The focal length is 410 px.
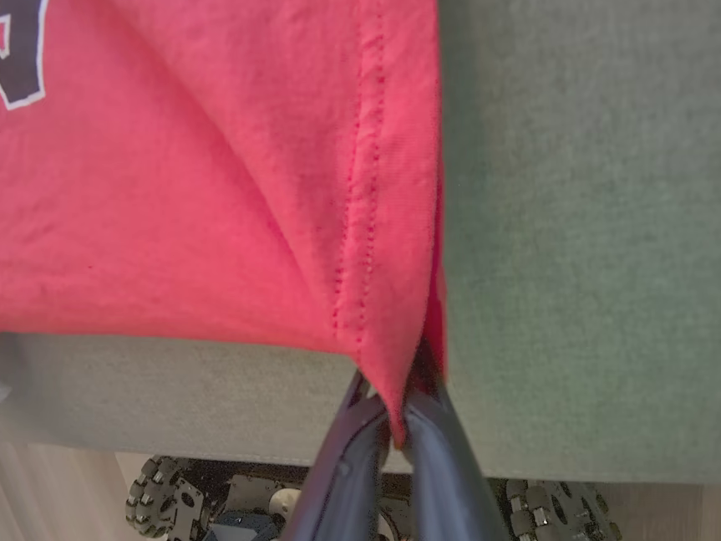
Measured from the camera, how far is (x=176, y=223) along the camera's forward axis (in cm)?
14.9

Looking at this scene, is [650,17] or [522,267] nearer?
[650,17]

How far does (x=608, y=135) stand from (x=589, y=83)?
0.045 ft

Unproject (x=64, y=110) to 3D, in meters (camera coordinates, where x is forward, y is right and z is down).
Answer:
(0.153, -0.106, -0.057)

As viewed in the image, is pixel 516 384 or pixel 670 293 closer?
pixel 670 293

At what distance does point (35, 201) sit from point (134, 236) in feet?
0.173

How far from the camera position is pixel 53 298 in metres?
0.182

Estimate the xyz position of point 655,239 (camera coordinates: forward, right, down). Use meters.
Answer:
(0.106, 0.079, -0.008)

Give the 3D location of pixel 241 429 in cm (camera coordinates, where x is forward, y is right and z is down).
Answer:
(21.6, -6.0, 8.1)

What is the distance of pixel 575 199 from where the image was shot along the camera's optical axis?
0.111 m

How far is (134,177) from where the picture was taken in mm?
151

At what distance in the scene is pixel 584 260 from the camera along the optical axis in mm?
116

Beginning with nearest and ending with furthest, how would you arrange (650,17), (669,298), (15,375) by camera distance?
(650,17) < (669,298) < (15,375)

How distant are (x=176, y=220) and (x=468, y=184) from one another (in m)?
0.099

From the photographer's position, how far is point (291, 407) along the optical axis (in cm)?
19.3

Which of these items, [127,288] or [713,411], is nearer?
[713,411]

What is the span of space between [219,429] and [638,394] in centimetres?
19.6

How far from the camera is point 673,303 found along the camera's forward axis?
0.363ft

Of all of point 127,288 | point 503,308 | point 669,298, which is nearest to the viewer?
point 669,298

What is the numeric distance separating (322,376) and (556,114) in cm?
13.0

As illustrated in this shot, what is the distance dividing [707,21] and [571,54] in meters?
0.029

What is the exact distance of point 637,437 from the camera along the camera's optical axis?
136 millimetres

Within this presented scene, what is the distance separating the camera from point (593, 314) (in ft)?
0.400
